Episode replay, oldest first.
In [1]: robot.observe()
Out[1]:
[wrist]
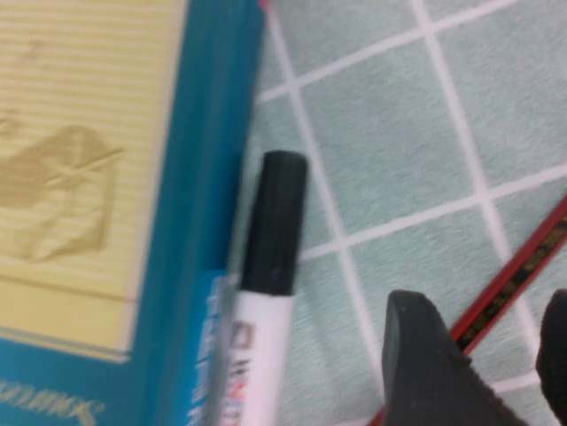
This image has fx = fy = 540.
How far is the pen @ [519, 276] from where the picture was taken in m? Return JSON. {"value_m": 0.141}
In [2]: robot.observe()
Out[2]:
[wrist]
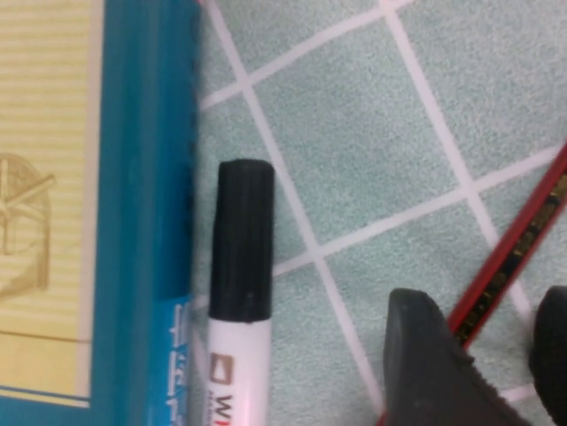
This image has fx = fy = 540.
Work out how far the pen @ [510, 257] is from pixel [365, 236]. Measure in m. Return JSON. {"value_m": 0.033}
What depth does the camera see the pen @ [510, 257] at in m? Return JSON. {"value_m": 0.126}
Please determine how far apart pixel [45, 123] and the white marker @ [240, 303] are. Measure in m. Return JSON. {"value_m": 0.062}
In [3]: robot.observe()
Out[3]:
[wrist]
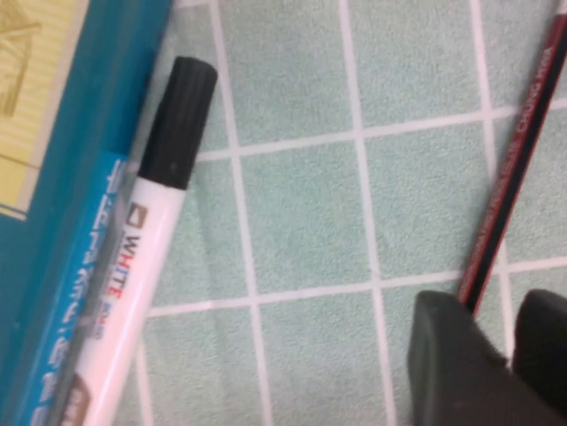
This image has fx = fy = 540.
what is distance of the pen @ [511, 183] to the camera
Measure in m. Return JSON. {"value_m": 0.164}
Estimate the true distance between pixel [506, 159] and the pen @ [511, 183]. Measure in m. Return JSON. {"value_m": 0.008}
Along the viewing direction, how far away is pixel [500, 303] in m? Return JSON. {"value_m": 0.170}
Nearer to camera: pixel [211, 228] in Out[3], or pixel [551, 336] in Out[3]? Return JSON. {"value": "pixel [551, 336] in Out[3]"}
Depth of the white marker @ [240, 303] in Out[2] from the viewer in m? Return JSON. {"value_m": 0.128}
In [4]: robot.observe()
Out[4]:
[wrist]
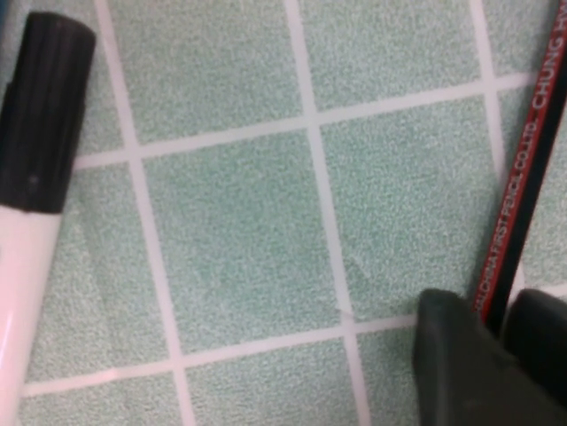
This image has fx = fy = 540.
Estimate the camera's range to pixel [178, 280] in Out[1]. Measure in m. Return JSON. {"value_m": 0.136}
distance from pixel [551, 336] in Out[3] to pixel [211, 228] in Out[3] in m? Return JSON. {"value_m": 0.105}
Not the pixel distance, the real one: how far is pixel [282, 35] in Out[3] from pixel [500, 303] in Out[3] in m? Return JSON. {"value_m": 0.109}
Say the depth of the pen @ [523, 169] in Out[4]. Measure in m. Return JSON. {"value_m": 0.117}
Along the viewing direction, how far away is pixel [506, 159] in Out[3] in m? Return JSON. {"value_m": 0.167}
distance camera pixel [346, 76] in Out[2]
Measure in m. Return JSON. {"value_m": 0.134}
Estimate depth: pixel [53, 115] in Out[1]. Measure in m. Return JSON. {"value_m": 0.148}
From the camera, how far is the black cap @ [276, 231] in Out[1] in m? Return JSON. {"value_m": 0.143}
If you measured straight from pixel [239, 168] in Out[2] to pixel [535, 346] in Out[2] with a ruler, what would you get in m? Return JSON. {"value_m": 0.078}
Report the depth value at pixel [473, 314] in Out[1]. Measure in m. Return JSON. {"value_m": 0.143}
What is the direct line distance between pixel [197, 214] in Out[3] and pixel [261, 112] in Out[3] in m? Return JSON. {"value_m": 0.039}
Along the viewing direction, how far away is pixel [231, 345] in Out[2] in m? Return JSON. {"value_m": 0.128}
